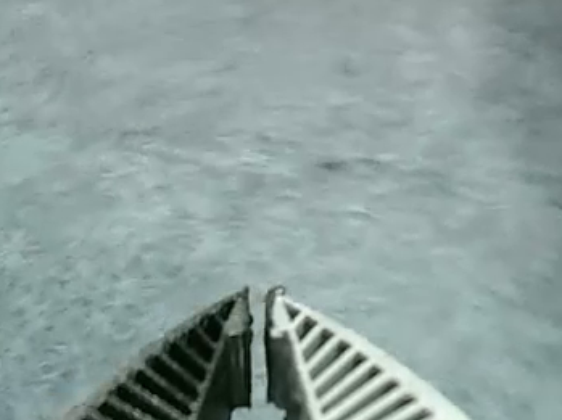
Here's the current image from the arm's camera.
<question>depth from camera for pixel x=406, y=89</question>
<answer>23.6 cm</answer>
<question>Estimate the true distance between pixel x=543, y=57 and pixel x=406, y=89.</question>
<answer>4.6 cm</answer>
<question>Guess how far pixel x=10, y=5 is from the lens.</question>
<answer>28.0 cm</answer>
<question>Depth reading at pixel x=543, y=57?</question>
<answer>23.5 cm</answer>
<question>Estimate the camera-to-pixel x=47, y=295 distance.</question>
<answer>21.8 cm</answer>
